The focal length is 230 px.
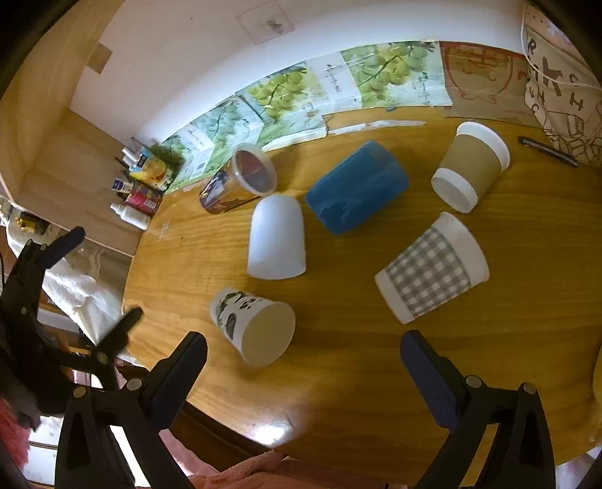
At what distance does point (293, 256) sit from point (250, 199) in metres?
0.172

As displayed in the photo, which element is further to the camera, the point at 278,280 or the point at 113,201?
the point at 113,201

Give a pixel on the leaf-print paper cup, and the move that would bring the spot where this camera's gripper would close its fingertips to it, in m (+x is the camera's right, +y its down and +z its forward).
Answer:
[252, 325], offset (-0.049, 0.019, 0.077)

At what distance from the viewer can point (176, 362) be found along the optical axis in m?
0.079

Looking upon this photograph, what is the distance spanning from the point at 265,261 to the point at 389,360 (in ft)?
0.517

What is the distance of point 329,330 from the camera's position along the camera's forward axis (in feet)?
0.782

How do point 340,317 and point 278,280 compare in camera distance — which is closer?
point 340,317

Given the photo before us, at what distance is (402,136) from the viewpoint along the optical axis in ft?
0.872

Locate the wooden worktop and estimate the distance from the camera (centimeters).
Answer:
(376, 376), 20.1 centimeters

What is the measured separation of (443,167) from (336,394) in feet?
0.818

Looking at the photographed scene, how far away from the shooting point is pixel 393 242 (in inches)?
9.25

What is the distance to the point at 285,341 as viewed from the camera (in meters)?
0.245

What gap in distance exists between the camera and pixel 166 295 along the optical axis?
1.312 feet

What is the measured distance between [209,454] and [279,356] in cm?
126.4

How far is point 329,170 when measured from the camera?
0.996 feet

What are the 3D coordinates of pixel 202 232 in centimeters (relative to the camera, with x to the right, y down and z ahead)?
(-18.8, -6.1, 39.6)

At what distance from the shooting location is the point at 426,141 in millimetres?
247

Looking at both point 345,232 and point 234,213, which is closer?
point 345,232

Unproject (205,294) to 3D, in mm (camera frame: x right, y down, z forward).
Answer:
(-155, 45, 342)
